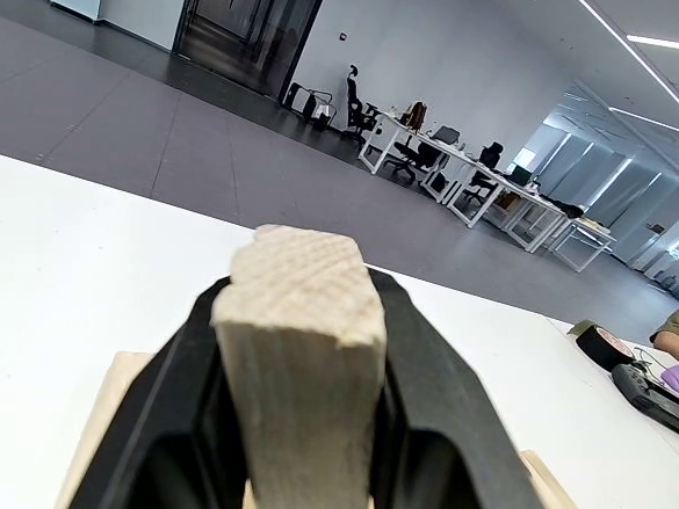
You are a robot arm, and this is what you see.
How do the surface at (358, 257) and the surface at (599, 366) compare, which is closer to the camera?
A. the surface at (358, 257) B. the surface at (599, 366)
A.
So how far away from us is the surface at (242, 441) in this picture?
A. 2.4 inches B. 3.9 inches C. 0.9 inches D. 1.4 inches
A.
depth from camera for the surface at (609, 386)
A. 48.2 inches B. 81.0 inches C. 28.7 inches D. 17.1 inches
C.
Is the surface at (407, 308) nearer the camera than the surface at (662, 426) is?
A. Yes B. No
A.
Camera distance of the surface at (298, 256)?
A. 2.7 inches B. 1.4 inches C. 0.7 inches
A.
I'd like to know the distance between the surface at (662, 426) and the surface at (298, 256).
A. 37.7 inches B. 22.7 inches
A.
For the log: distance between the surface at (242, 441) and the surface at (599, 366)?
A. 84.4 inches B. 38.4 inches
B.
